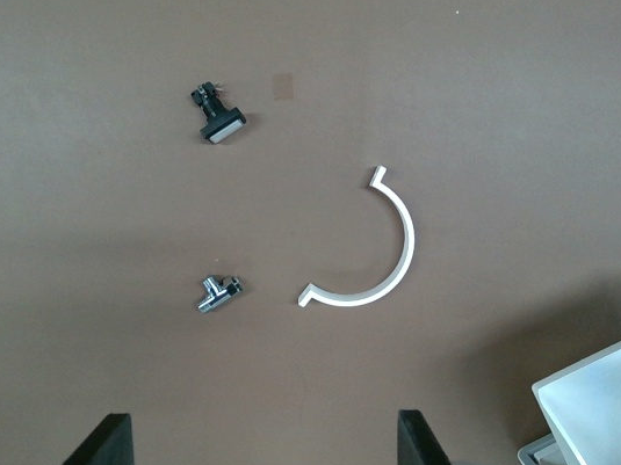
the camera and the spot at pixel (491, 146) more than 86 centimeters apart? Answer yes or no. No
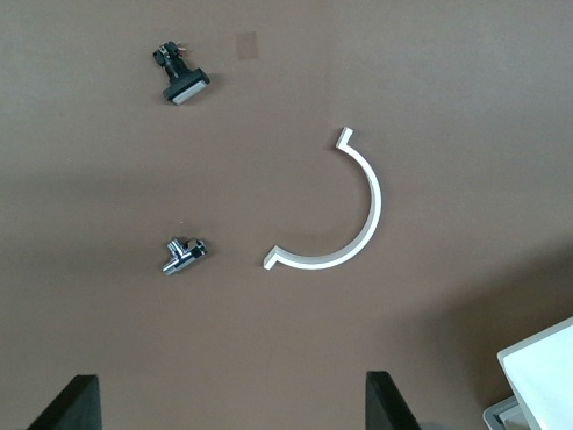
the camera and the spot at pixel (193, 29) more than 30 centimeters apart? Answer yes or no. Yes
